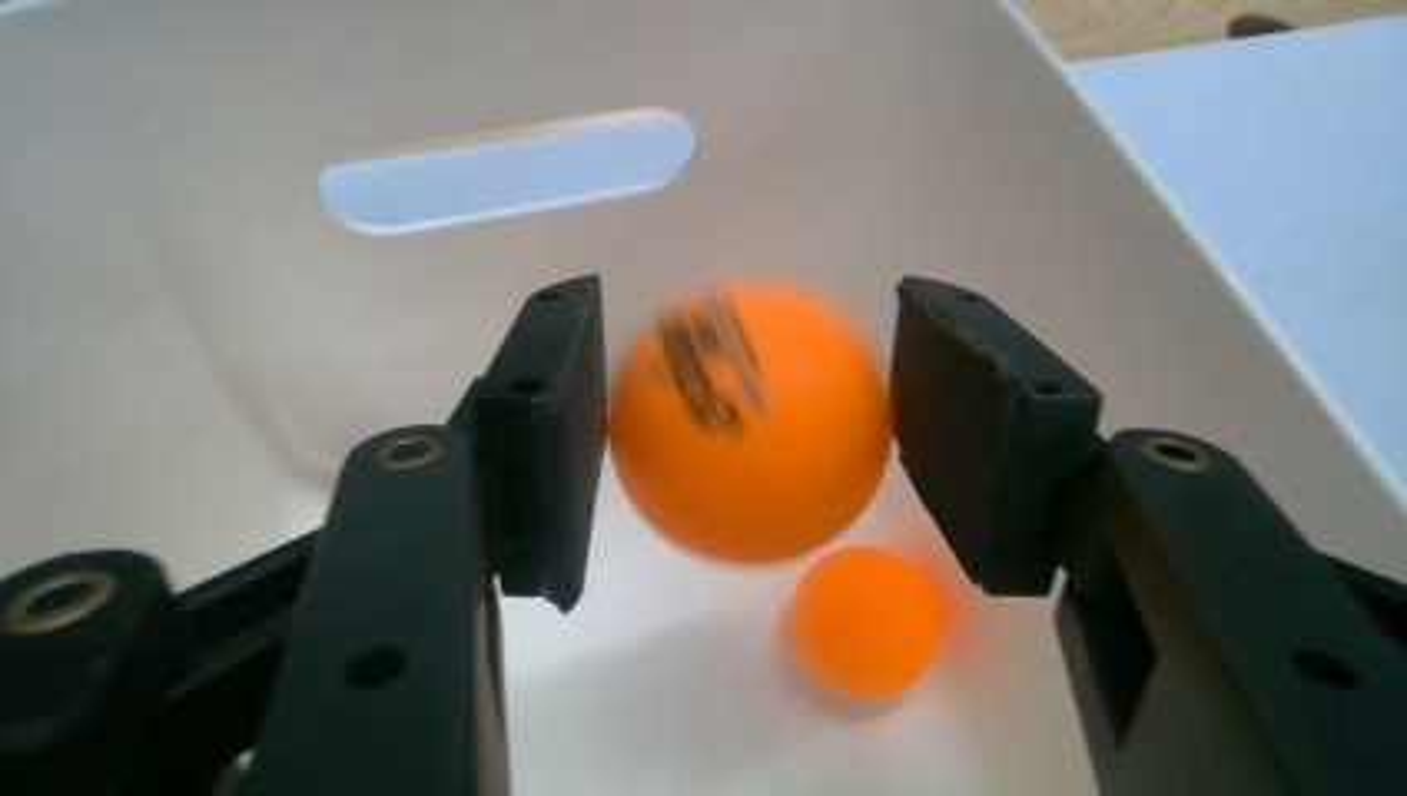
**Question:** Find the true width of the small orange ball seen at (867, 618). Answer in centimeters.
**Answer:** 4.0 cm

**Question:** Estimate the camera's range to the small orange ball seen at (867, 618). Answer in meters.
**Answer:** 0.193 m

